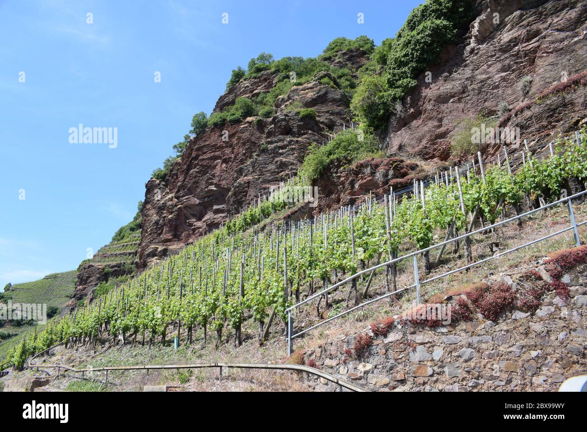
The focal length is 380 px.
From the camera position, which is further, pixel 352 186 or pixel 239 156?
pixel 239 156

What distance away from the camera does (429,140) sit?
23203mm

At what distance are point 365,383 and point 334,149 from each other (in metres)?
22.3

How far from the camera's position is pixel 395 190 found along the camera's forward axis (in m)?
20.0

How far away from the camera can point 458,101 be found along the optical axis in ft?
75.8

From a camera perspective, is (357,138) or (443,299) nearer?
(443,299)

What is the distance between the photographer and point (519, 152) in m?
15.7

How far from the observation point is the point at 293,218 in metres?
26.4

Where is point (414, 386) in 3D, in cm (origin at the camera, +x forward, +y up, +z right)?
(582, -262, 186)

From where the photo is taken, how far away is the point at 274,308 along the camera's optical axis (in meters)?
11.2

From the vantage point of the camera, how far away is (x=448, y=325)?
6137 mm

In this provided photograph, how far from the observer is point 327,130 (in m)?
39.5

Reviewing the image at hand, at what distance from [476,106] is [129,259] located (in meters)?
51.7

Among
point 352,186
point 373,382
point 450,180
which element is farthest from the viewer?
point 352,186

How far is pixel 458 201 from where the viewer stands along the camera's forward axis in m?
10.8

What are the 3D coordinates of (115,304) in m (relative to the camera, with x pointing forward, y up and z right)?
(23.22, -5.42, -10.94)

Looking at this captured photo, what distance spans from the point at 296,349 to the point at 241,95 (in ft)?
169

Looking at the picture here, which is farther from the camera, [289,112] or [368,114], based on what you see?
[289,112]

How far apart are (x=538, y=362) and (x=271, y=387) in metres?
4.31

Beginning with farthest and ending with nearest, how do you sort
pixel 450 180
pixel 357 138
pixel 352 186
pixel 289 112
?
pixel 289 112
pixel 357 138
pixel 352 186
pixel 450 180

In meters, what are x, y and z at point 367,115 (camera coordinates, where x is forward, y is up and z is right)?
(29.22, 7.80, 5.70)

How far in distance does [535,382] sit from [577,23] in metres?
22.0
